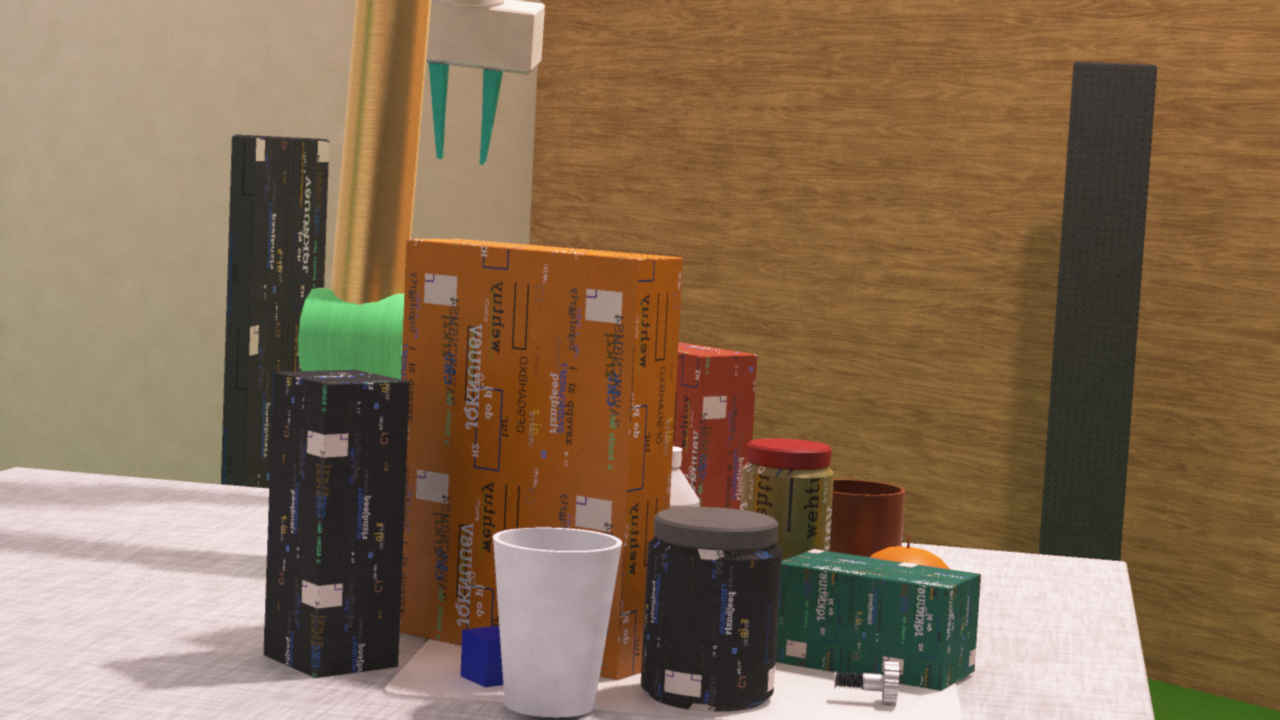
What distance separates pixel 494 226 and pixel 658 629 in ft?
13.828

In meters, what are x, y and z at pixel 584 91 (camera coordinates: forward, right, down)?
(5.440, -0.144, -0.698)

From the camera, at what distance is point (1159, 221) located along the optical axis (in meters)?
4.212

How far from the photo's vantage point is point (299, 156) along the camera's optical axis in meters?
3.432

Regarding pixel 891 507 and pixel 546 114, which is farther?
pixel 546 114

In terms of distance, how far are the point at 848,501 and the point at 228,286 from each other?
5.993ft

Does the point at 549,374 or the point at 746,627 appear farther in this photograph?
the point at 549,374

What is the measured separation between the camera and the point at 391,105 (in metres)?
1.728

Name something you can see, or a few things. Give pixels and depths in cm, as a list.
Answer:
- bolt [874, 682]: 139.4 cm

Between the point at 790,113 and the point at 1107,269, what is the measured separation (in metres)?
1.226

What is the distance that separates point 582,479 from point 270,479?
215 mm

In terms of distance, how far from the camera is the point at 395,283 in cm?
172.9

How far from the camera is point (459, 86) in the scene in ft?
17.709

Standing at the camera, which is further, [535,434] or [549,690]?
[535,434]

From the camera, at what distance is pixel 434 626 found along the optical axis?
1.514m

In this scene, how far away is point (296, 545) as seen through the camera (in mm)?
1416

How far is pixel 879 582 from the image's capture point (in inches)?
57.46

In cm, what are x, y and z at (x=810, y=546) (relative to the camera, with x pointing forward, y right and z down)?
(155.5, 12.7, 13.9)
